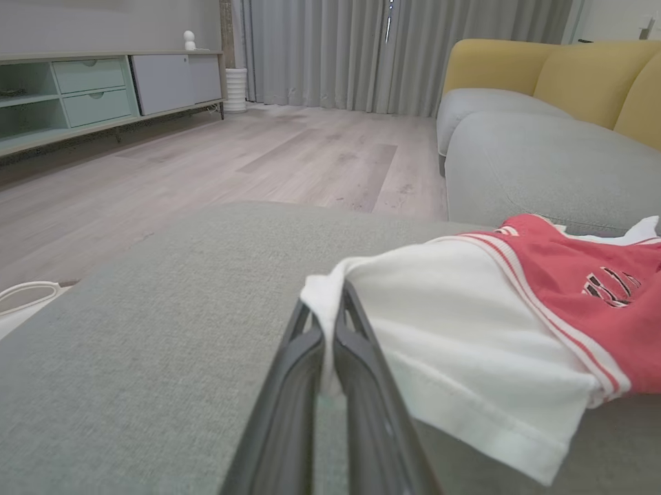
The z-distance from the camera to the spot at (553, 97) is 1.94 m.
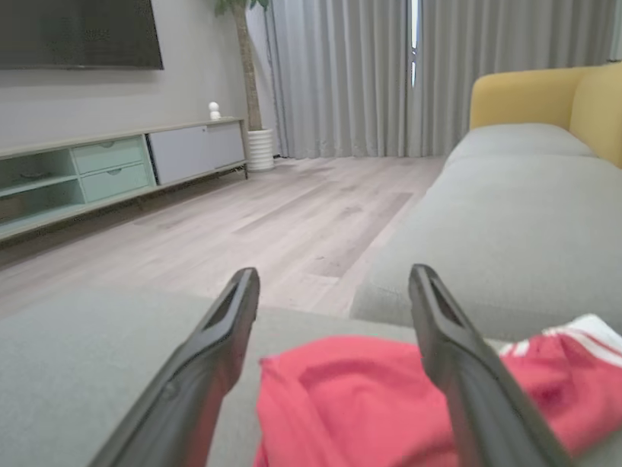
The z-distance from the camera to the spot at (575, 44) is 2.74 m.
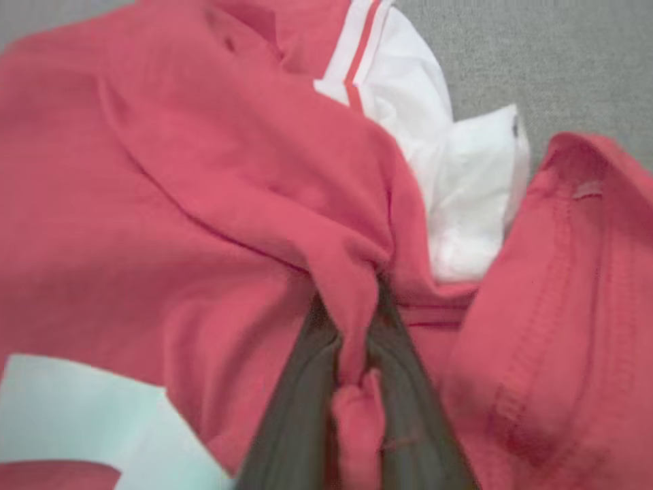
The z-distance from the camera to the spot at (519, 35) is 0.15 m.
